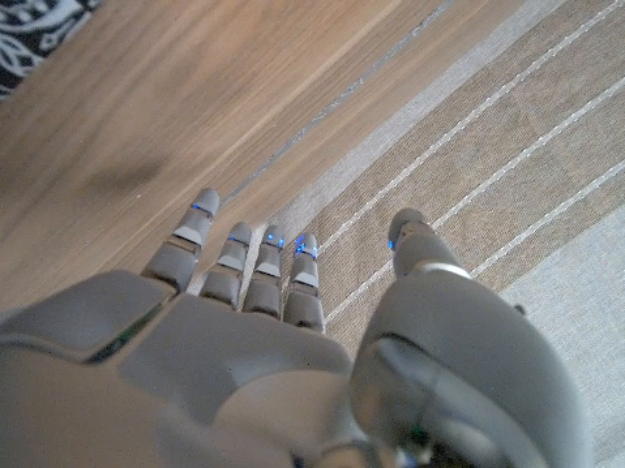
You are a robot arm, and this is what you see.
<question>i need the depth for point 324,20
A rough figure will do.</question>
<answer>19cm</answer>
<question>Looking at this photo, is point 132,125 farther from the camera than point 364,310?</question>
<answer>no</answer>
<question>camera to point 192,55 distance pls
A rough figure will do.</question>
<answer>14cm</answer>
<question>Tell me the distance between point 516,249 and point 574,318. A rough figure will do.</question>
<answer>15cm</answer>
